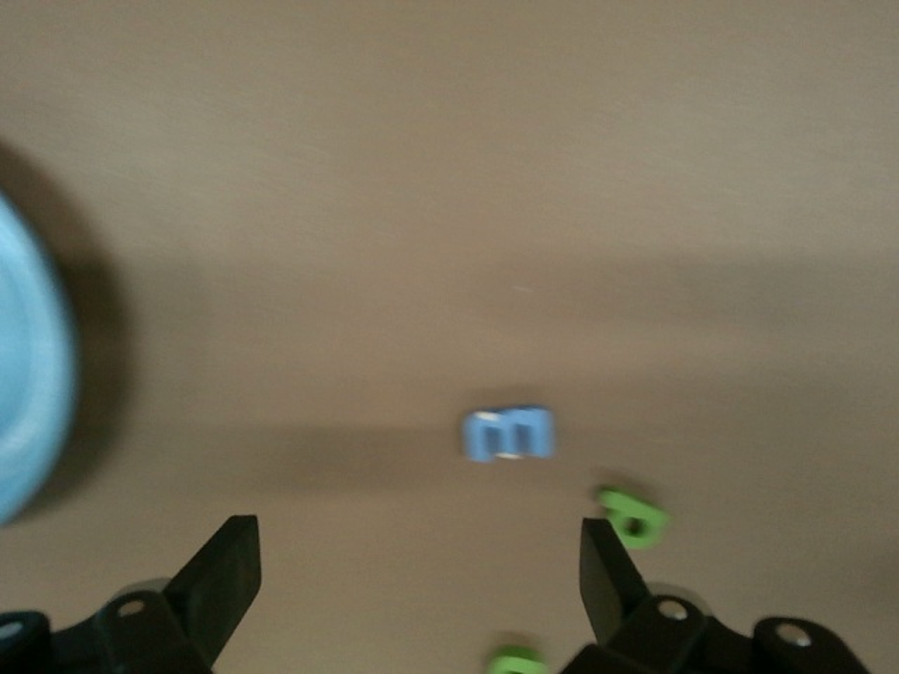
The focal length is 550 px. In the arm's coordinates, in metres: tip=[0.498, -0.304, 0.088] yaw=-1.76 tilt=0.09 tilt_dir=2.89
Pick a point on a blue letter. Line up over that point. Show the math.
Blue letter: pixel (509, 435)
Going straight down, the gripper lands at: (433, 438)
Offset right in the image ≈ 0.035 m
Offset up in the image ≈ 0.003 m
Image right, in the arm's axes = (cos(yaw), sin(yaw)) = (cos(-1.76), sin(-1.76)) = (-0.188, -0.982)
Image up, in the arm's axes = (-sin(yaw), cos(yaw)) = (0.982, -0.188)
Move = offset right × image right + offset up × image up = 0.035 × (-0.188, -0.982) + 0.003 × (0.982, -0.188) = (-0.004, -0.035) m
Target = tip + move = (0.498, -0.304) + (-0.004, -0.035) = (0.494, -0.339) m
Length of the move = √((-0.004)² + (-0.035)²) = 0.035 m
Lined up before the move (within 0.02 m)? 0.035 ≥ 0.02, so no
